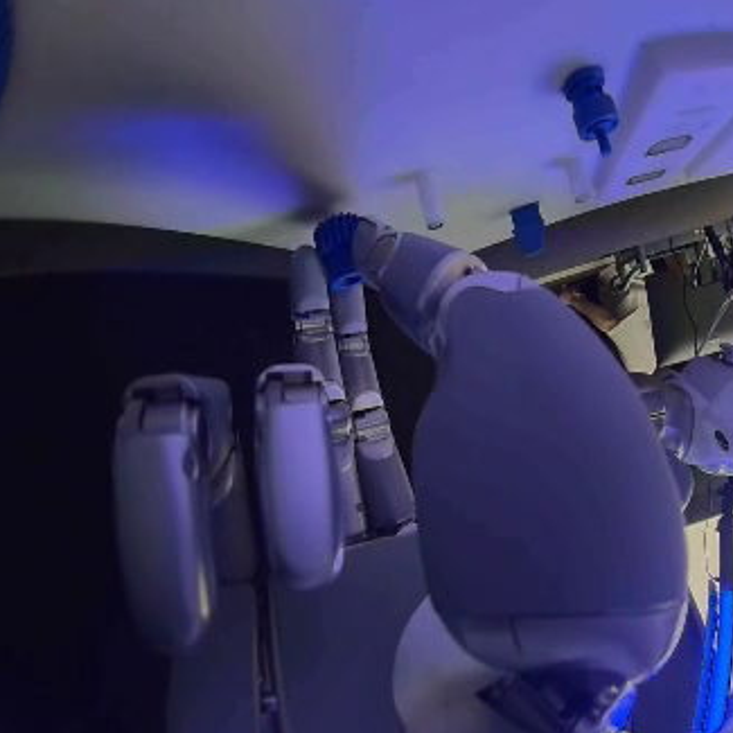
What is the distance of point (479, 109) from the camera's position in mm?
79

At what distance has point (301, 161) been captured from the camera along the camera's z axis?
91 millimetres

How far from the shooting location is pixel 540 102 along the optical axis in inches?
2.94

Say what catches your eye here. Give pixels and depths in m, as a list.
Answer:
- blue peg (592, 107): 0.061 m

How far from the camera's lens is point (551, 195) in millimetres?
148

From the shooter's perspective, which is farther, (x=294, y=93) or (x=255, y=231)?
(x=255, y=231)

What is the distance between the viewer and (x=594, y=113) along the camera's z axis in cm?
6.1

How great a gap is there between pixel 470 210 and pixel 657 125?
0.346 ft

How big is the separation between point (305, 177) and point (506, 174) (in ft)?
0.301

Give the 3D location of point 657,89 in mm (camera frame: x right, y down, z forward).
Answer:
(86, -71, 49)

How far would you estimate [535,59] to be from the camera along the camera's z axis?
58 mm

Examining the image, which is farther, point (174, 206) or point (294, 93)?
point (174, 206)

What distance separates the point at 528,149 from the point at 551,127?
1.5 cm

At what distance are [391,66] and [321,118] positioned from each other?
0.076 ft

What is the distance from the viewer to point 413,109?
7.7cm

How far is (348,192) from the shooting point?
0.118 metres

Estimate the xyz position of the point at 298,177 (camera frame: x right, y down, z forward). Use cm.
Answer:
(-2.5, -5.3, 9.9)

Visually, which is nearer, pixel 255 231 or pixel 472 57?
pixel 472 57
